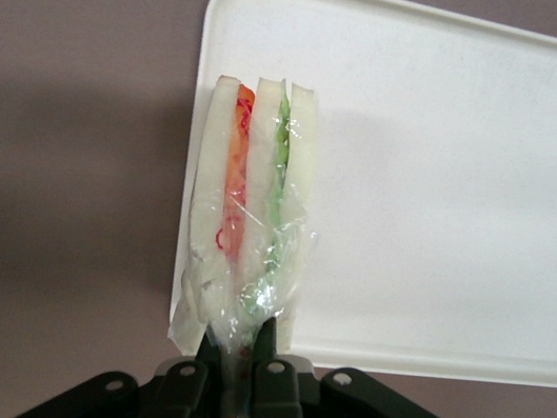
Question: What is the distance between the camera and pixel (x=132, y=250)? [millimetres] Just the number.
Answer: 298

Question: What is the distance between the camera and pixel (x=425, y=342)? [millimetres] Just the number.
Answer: 340

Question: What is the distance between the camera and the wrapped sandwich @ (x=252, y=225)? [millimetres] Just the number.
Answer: 147

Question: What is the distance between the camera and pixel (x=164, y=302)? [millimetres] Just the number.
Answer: 314

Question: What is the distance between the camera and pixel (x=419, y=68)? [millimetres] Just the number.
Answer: 270

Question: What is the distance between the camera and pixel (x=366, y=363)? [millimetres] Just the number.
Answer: 337

